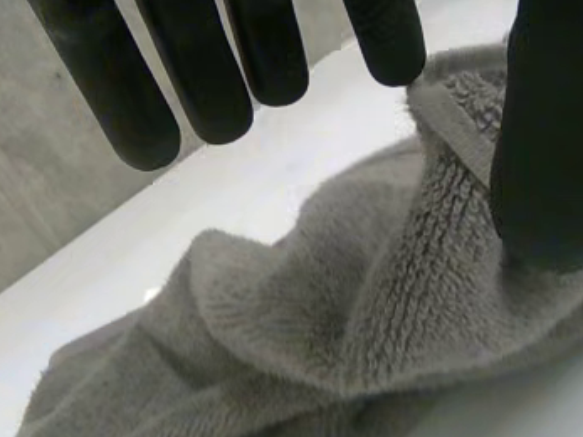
Question: How far away from the viewer does pixel 71,125 sit?
Answer: ~71.2 centimetres

Question: How much distance separates the camera from pixel 348,69?
Answer: ~80.8 centimetres

Question: Is pixel 289,422 out past 50 centimetres from the camera? Return a boolean.
Answer: False

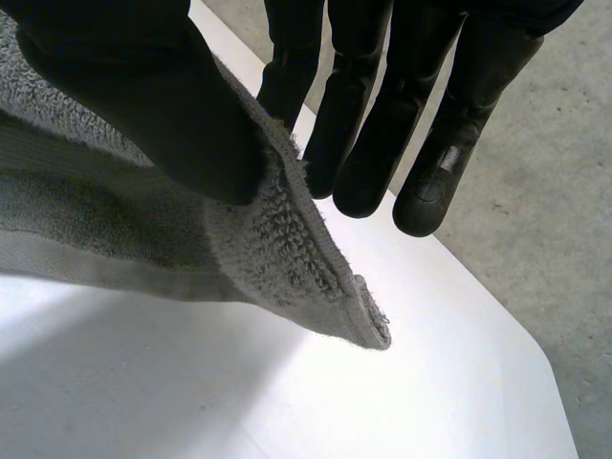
Question: How far away from the viewer does pixel 402,366 sit?
Answer: ~31.3 centimetres

Question: How much distance separates the camera from pixel 520,36?
Answer: ~9.2 centimetres

Question: Is pixel 518,60 out past 7 centimetres from the camera? Return a boolean.
Answer: True

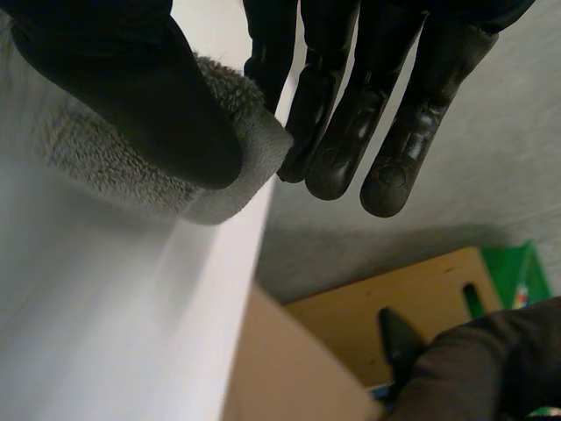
Question: How far away from the viewer does pixel 463,217 sit?
Answer: ~79.4 centimetres

Question: How much distance separates the camera from pixel 485,195?
Answer: ~74.5 centimetres

Question: Is pixel 341,234 out past 40 centimetres from the camera? Return a boolean.
Answer: True

